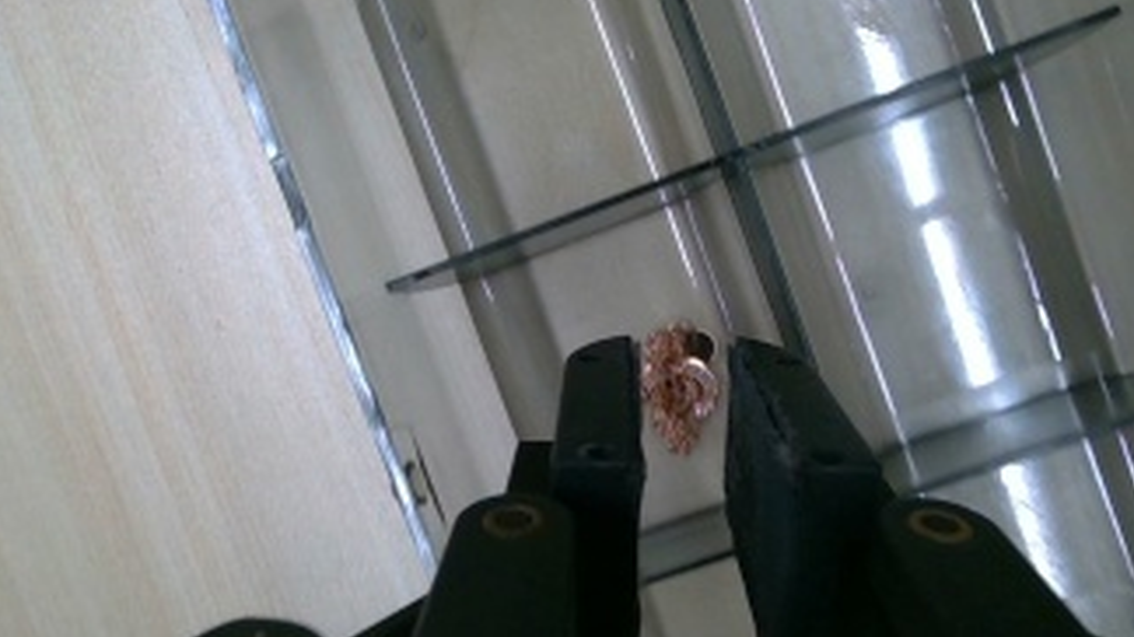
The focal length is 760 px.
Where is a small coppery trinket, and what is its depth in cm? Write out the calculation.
Location: (680, 383)
Edges: (679, 323), (679, 449)
Apparent size = 449 − 323 = 126 px
Real size ≈ 2.4 cm
Distance = focal length × real size / apparent size = 760 × 2.4 / 126 = 14.5 cm
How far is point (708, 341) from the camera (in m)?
0.14
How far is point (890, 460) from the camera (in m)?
0.14
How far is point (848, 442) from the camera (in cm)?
7.6
